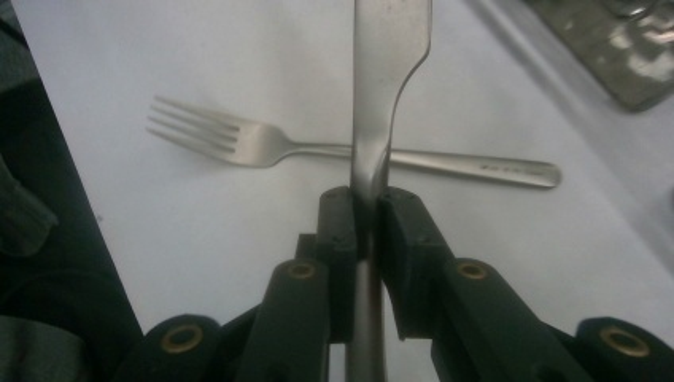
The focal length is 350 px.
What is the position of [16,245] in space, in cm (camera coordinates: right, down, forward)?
(-21.4, 3.7, 22.9)

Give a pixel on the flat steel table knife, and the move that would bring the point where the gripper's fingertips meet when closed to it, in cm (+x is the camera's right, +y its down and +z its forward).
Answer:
(387,75), offset (0.5, -3.9, -1.6)

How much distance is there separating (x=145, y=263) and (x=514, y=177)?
0.594ft

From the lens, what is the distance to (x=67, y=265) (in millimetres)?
229

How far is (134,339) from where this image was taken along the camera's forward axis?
22.2 centimetres

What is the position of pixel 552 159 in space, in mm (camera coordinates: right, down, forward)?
(104, -15, 166)

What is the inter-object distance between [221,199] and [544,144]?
0.161 metres

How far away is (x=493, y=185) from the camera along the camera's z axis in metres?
0.164

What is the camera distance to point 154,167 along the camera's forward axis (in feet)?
0.578

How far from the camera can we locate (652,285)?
150 millimetres

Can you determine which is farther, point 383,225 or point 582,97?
point 582,97

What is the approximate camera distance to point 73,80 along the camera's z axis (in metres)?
0.191

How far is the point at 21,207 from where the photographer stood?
0.752 feet

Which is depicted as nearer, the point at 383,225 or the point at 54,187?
the point at 383,225

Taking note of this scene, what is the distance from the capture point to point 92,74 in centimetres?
19.2

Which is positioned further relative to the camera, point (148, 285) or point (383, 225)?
point (148, 285)

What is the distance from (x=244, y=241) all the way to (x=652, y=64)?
194 millimetres
